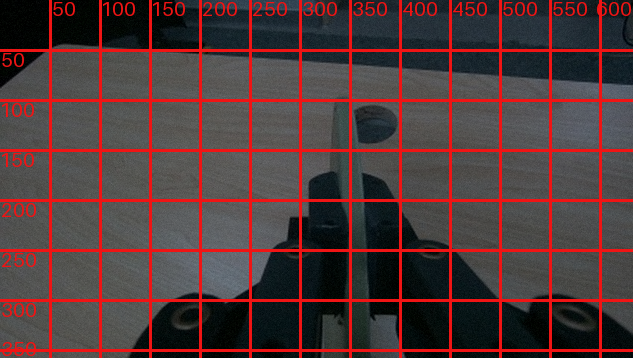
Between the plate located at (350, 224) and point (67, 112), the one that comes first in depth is the plate located at (350, 224).
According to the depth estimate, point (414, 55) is 122cm from the camera.
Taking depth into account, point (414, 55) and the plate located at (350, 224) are 128cm apart.
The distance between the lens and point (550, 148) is 26cm.
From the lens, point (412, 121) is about 30cm away.
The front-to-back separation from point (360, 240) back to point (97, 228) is 21cm.
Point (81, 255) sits 28cm from the camera.
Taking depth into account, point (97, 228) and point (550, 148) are 39cm apart.
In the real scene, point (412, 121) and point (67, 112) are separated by 42cm, point to point.
